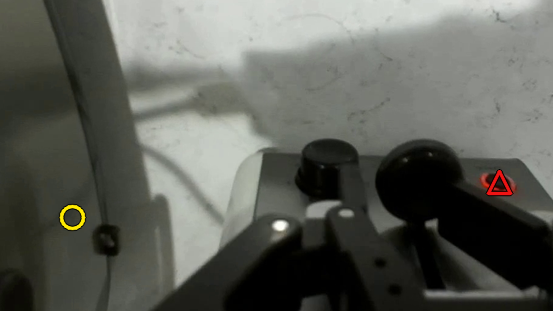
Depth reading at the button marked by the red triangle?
From the lens, the button marked by the red triangle is about 7.7 inches away.
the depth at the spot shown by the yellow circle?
Along the camera's viewing axis, the spot shown by the yellow circle is 7.7 inches out.
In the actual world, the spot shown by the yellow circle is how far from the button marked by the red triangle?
distance from the spot shown by the yellow circle to the button marked by the red triangle is roughly 7.3 inches
